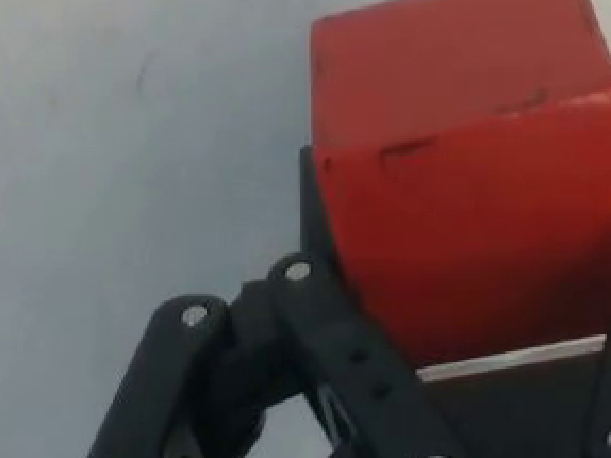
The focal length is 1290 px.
Distance of pixel 211,265 from the lens? about 0.412 metres
What's the camera depth reading for pixel 26,350? about 0.432 metres
How far away from the viewer does pixel 135,148 sit? about 0.389 metres
Could you estimate how far pixel 13,33 is from the camera? about 0.370 metres
Let me know the depth of pixel 118,175. about 0.395 metres
How distant is pixel 262,258 from pixel 135,148? about 0.054 metres
How far away from the viewer does pixel 141,3 sit? about 0.365 metres
